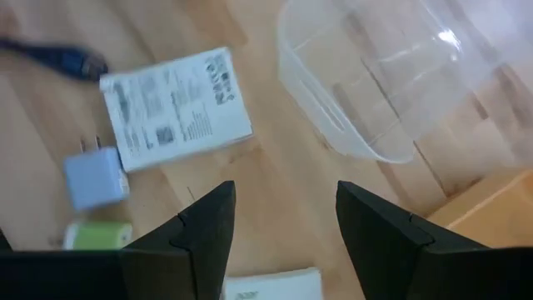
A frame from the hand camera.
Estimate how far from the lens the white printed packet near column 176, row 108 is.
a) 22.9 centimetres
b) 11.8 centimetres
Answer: a
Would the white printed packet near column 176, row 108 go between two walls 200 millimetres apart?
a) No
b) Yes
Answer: b
